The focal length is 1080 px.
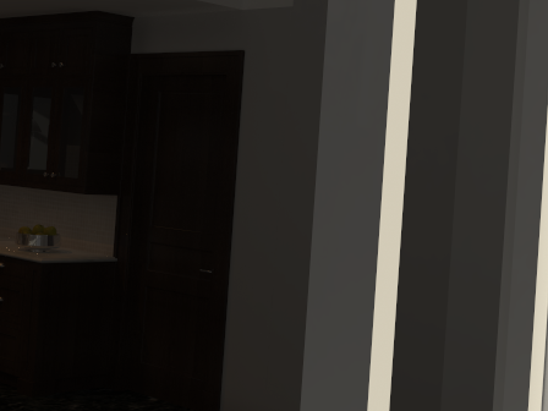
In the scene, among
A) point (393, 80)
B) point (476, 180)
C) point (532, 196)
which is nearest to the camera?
point (393, 80)

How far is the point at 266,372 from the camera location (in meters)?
6.56

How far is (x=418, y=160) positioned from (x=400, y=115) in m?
3.94

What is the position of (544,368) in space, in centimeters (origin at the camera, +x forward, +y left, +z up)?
(247, -62, -37)

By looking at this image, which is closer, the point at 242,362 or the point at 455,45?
the point at 455,45

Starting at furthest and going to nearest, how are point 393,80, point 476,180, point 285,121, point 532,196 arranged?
1. point 285,121
2. point 476,180
3. point 532,196
4. point 393,80

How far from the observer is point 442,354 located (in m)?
5.67

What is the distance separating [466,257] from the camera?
4.34m

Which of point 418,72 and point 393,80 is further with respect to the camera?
point 418,72

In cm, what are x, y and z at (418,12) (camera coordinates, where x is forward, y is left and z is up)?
(580, -79, 105)

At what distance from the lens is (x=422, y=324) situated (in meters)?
5.76

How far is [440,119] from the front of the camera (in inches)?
224

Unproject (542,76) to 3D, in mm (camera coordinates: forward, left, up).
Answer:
(2405, -603, 290)

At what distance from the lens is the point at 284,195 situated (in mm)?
6476

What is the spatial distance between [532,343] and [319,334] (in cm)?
68

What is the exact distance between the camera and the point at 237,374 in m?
6.73

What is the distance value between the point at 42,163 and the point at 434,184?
10.6ft

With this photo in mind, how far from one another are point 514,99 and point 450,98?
10.1ft

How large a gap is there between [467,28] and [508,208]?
1904 millimetres

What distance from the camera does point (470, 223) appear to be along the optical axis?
170 inches

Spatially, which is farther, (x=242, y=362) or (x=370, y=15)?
(x=242, y=362)

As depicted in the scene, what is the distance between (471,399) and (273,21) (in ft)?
10.0

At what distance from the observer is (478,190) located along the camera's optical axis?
14.1ft
